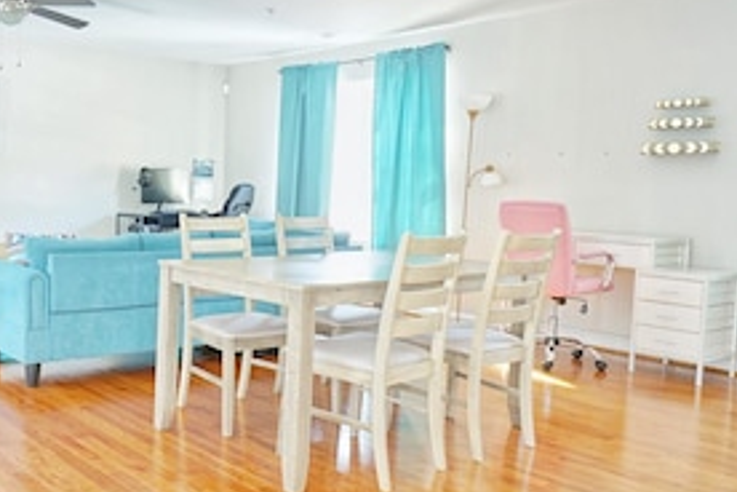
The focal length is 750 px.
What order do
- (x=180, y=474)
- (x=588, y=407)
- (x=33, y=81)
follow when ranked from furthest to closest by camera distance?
(x=33, y=81)
(x=588, y=407)
(x=180, y=474)

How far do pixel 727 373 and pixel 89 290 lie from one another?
3997 millimetres

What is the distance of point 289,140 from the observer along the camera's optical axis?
26.1 ft

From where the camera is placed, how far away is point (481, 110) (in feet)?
21.5

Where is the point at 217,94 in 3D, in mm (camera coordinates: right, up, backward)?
(-1807, 1795, -8759)

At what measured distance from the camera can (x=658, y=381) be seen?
5173mm

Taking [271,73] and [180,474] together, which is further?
[271,73]

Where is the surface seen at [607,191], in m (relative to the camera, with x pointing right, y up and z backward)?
(1.61, 0.40, -5.94)

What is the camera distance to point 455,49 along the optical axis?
21.9 ft

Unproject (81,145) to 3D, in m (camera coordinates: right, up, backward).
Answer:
(-3.04, 1.07, -7.53)

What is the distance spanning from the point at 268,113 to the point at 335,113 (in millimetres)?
1040

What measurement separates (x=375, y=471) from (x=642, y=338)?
272 centimetres

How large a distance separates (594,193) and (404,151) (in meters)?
1.65

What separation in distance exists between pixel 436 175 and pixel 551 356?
1909 mm

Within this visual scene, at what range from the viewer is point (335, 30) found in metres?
6.85

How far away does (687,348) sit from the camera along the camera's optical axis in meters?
5.05

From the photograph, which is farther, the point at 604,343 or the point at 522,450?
the point at 604,343

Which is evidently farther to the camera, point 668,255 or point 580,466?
point 668,255

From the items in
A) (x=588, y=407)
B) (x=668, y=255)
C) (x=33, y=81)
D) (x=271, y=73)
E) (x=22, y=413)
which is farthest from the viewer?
(x=271, y=73)

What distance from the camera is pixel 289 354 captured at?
2.85m

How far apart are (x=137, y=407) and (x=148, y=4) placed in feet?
11.2

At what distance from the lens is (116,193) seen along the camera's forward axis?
7935mm

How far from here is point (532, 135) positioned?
6.28m
